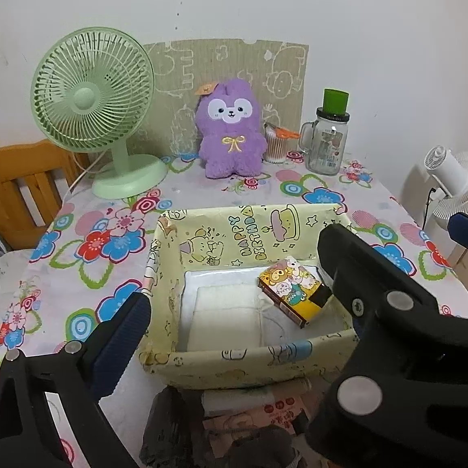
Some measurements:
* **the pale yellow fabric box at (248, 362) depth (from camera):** 138 mm
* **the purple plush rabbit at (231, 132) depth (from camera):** 463 mm
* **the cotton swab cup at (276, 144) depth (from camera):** 533 mm
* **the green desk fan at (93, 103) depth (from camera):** 284 mm
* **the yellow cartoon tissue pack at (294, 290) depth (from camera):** 252 mm
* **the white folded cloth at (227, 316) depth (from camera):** 228 mm
